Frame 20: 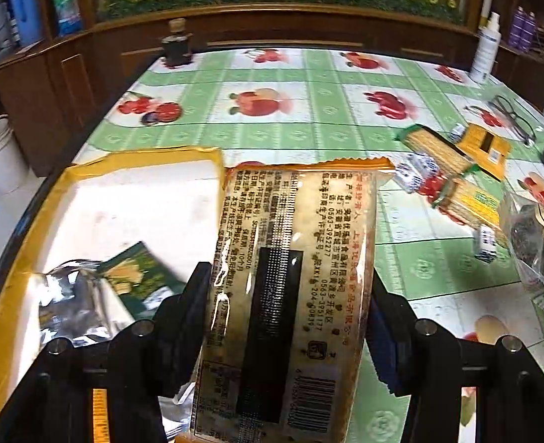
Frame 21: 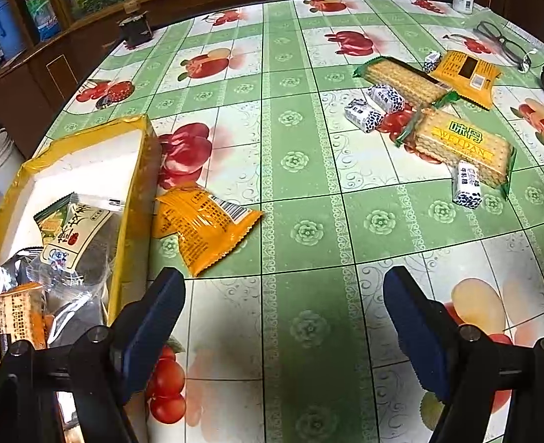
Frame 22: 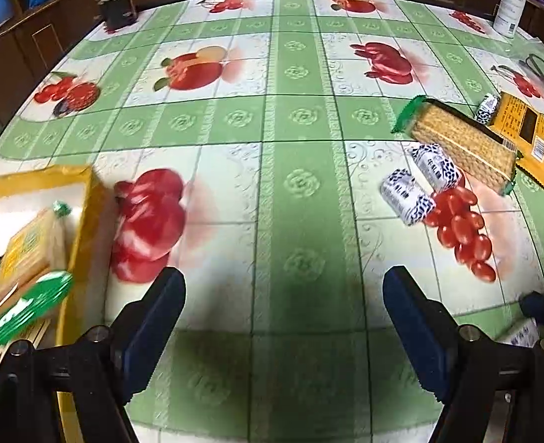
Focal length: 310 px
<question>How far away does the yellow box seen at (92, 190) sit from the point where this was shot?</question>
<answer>About 15.8 cm.</answer>
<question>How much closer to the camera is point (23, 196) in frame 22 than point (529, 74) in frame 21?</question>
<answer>11.3 cm.</answer>
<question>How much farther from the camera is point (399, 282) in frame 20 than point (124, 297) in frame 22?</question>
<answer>7.3 cm.</answer>
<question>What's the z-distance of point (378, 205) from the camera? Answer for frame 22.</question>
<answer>About 19.0 cm.</answer>
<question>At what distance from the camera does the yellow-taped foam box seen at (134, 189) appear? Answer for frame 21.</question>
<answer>About 19.9 cm.</answer>
